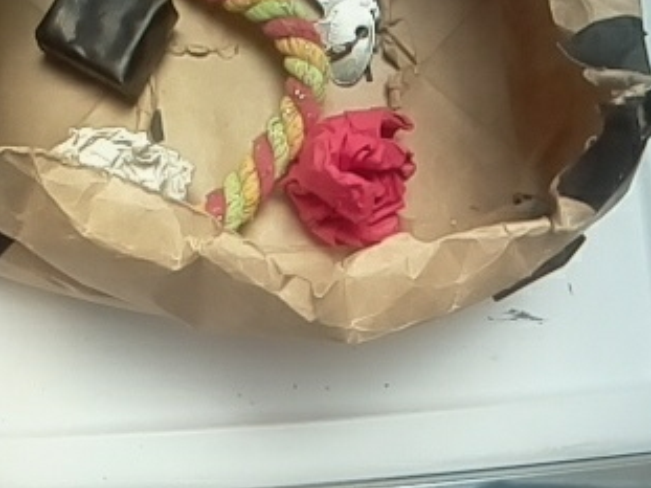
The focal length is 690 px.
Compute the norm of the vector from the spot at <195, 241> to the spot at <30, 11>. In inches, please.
Approx. 7 in
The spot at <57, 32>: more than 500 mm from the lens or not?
No
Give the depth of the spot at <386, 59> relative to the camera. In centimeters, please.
Approx. 32 cm
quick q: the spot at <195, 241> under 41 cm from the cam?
Yes
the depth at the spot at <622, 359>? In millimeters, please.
Approx. 313 mm
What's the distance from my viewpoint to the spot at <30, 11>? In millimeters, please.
Approx. 292 mm
